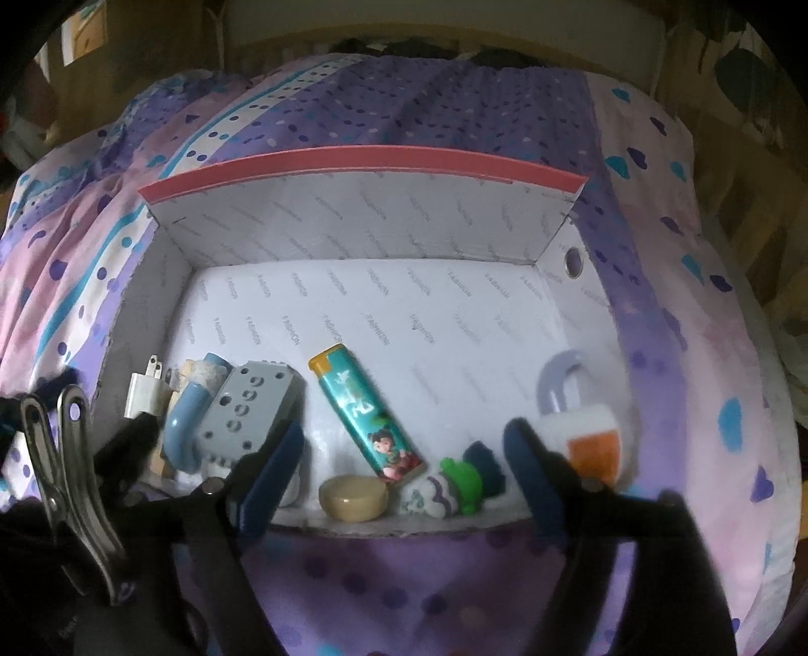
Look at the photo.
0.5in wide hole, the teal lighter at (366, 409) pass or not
No
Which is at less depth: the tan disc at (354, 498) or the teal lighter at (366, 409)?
The tan disc, I think.
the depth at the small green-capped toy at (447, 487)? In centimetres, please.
It's about 12cm away.
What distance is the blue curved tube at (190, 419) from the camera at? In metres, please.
Maybe 0.13m.
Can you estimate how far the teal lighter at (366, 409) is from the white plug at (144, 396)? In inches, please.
Roughly 5in in a straight line.
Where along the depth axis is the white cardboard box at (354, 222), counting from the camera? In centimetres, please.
Approximately 18cm.
